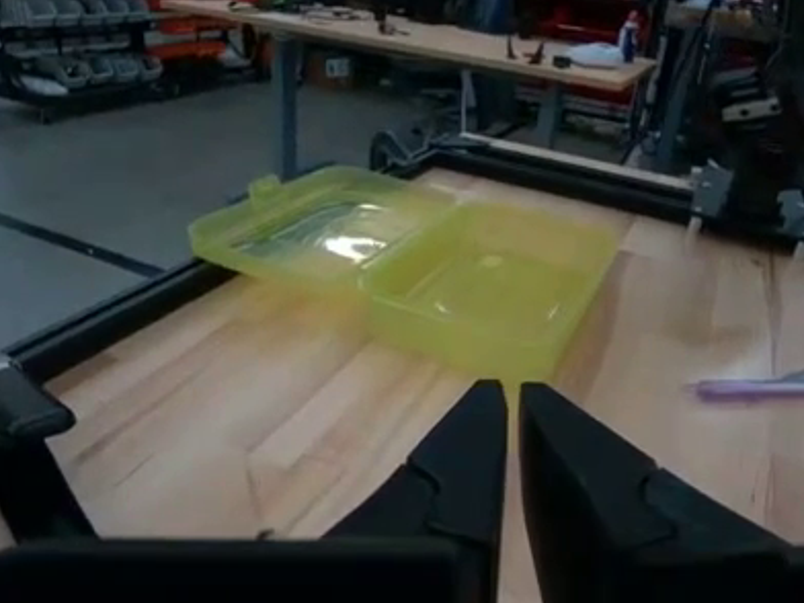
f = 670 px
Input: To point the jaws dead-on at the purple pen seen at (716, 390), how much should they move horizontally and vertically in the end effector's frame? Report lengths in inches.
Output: 6.2 to the right, 5.7 down
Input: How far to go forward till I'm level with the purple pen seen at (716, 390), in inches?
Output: 11.5
